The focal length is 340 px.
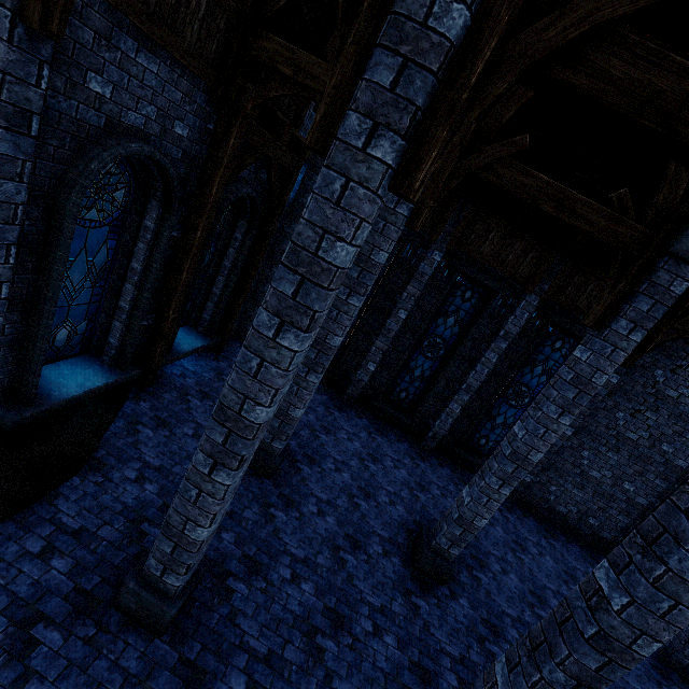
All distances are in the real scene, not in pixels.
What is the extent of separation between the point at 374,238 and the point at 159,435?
17.9 feet

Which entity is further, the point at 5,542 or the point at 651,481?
the point at 651,481

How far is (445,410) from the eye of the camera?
430 inches

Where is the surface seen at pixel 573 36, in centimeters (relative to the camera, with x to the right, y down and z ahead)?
(148, -200, 223)

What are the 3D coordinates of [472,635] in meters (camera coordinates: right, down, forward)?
(2.27, 5.18, 6.13)

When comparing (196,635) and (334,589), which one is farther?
(334,589)

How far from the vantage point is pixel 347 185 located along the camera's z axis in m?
2.57

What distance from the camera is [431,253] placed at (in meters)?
9.91

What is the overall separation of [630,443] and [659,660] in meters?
5.00

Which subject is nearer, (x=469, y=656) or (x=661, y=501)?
(x=469, y=656)

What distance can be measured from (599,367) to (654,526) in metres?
2.88

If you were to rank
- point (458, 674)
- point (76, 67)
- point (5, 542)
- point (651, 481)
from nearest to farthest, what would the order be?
point (76, 67) → point (5, 542) → point (458, 674) → point (651, 481)

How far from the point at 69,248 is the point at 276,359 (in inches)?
138

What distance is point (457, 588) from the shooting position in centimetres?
691

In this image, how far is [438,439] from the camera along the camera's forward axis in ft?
36.7

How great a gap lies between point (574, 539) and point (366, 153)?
13390 mm

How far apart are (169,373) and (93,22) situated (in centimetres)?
656

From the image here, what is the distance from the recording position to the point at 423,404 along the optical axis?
1116cm

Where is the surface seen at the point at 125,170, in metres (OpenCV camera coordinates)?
(-3.39, -2.69, 5.33)

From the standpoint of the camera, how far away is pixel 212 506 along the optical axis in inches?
140

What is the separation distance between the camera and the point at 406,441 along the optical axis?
11.2 metres

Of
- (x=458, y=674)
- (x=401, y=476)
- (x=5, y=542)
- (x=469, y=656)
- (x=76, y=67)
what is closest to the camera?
(x=76, y=67)

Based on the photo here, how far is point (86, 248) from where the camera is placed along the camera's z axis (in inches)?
214
